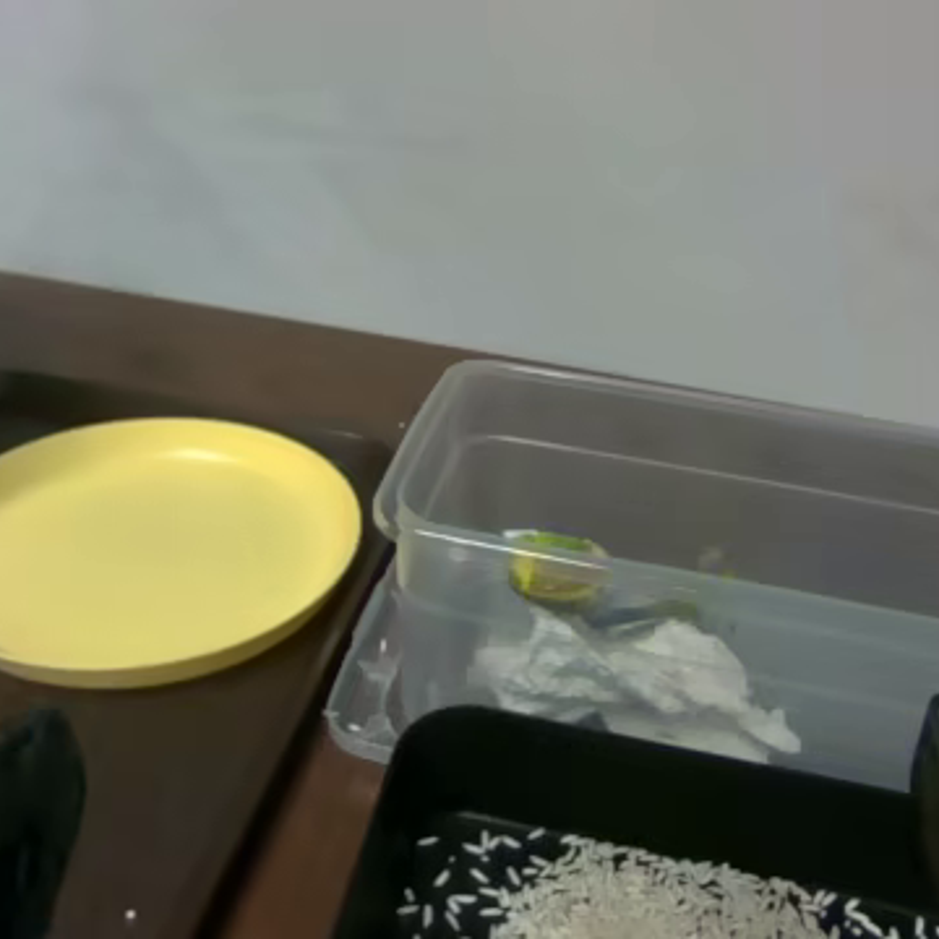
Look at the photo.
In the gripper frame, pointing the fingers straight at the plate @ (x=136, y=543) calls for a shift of 6.2 in left and 4.8 in down.
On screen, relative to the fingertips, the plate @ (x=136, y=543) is higher.
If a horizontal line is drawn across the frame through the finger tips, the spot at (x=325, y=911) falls below it.
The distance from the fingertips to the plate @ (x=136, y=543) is 13.0 in.
